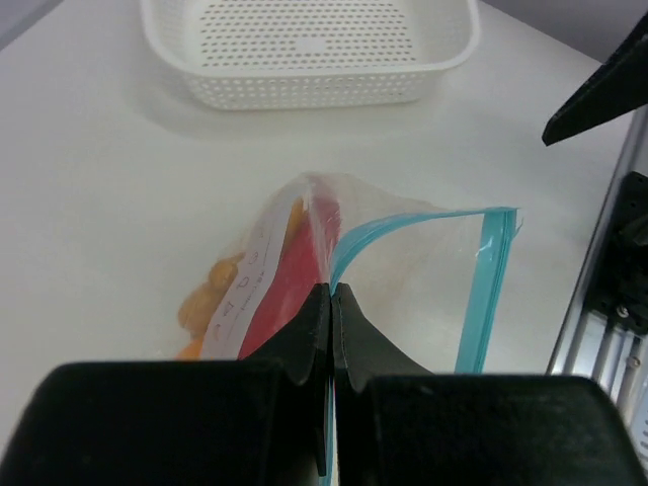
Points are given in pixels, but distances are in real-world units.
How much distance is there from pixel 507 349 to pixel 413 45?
15.65 inches

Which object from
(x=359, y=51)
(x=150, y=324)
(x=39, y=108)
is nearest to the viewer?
(x=150, y=324)

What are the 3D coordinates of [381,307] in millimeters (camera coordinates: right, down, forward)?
(53, 64, 401)

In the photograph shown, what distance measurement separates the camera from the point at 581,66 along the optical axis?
0.55 m

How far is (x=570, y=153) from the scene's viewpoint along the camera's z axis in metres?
0.49

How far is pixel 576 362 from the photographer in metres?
0.40

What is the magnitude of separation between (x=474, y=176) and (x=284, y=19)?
1.038 feet

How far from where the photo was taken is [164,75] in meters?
0.47

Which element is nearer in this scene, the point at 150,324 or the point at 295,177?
the point at 150,324

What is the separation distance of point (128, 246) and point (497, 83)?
19.36 inches

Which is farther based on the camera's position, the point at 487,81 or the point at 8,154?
the point at 487,81

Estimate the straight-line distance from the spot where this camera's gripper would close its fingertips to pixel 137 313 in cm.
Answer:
29.4

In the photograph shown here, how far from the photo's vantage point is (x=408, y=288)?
1.351ft

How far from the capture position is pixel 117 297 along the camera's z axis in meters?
0.38

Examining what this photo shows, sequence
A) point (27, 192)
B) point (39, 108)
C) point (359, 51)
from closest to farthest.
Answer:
point (27, 192) → point (39, 108) → point (359, 51)

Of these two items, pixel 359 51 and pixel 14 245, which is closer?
pixel 14 245

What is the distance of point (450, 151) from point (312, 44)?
0.22m

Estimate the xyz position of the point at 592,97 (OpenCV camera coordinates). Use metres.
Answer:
(0.111, -0.061, 0.164)

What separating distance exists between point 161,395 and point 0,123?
540mm

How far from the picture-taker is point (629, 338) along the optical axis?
419 millimetres

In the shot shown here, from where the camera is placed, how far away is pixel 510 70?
530 millimetres

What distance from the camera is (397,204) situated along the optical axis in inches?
17.34

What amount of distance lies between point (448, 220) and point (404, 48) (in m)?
0.24

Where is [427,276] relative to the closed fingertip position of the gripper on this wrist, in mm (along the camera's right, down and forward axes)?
(103, 16, 269)

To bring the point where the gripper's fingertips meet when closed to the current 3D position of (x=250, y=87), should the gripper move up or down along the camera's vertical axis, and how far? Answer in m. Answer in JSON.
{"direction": "up", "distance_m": 0.180}

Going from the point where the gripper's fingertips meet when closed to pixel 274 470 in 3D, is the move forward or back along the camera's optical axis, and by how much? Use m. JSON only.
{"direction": "back", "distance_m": 0.108}

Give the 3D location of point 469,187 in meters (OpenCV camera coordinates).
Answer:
(0.163, -0.065, 0.460)
